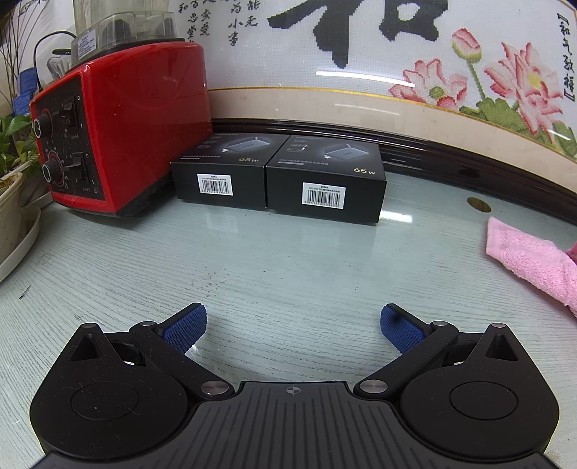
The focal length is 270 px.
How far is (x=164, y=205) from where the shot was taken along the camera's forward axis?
0.844 ft

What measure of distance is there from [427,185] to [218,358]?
0.963ft

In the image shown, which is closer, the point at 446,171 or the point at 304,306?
the point at 304,306

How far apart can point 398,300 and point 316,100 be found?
0.875 ft

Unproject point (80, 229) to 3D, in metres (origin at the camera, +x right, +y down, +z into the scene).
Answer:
(-0.237, -0.016, 0.229)

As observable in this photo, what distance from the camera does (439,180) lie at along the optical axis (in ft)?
1.00

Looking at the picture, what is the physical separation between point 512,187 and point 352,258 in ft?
0.89

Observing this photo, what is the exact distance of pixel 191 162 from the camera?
0.754 ft

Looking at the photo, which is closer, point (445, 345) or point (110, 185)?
point (445, 345)

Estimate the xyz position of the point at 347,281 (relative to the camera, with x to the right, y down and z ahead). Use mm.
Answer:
(36, 25, 181)

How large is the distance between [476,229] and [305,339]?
210 mm

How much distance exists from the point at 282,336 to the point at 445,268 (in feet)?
0.45

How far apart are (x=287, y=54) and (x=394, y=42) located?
14.1 cm

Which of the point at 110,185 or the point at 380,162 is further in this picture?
the point at 380,162

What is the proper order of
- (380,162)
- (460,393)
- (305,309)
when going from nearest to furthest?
1. (460,393)
2. (305,309)
3. (380,162)

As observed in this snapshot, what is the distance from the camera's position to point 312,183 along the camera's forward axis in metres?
0.21

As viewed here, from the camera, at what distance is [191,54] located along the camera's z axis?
0.22 meters

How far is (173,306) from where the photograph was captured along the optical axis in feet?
0.53

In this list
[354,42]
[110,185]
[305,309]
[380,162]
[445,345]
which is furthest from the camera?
[354,42]

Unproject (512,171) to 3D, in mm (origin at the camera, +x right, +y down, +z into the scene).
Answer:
(287, -96, 258)

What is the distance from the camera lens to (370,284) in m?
0.18

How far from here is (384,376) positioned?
0.06m

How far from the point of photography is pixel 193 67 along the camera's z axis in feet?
0.77
